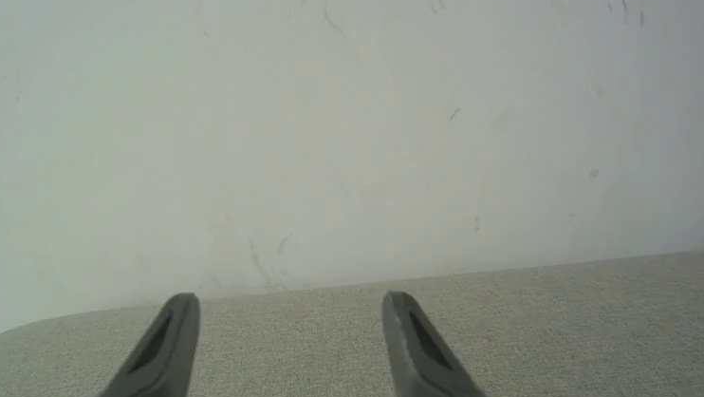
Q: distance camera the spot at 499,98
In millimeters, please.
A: 503 millimeters
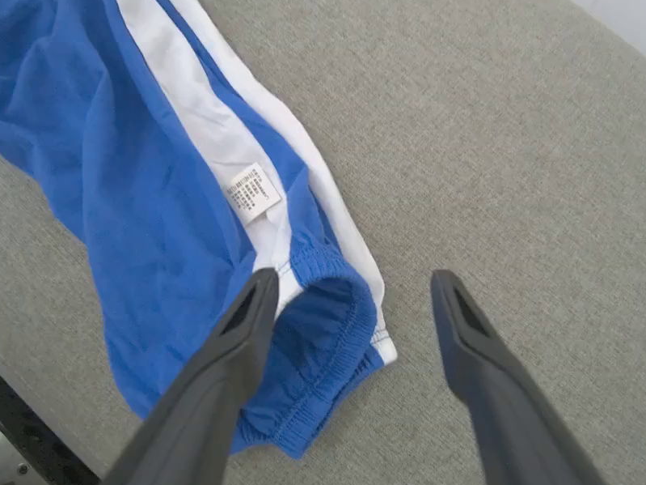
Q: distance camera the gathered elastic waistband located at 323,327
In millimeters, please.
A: 203 millimeters
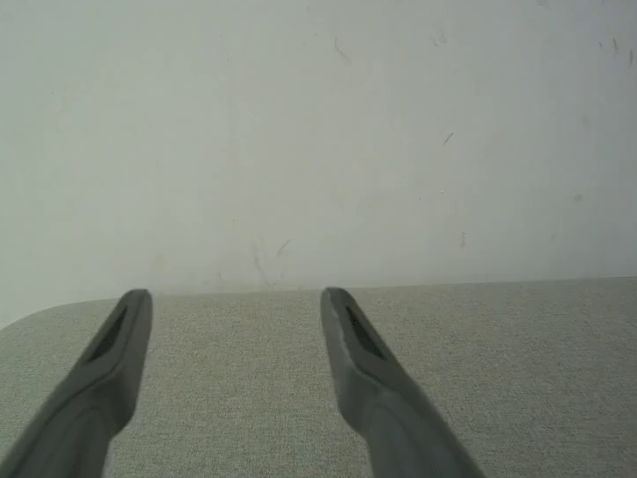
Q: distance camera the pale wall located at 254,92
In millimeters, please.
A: 487 millimeters
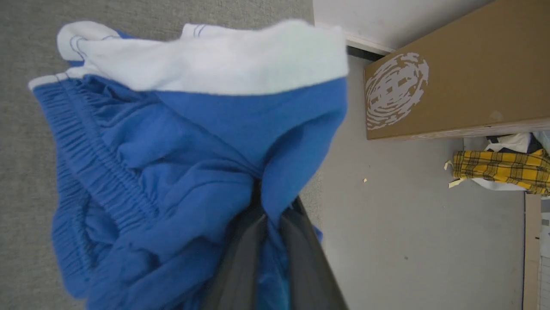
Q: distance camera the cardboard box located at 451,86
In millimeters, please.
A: 480 millimeters
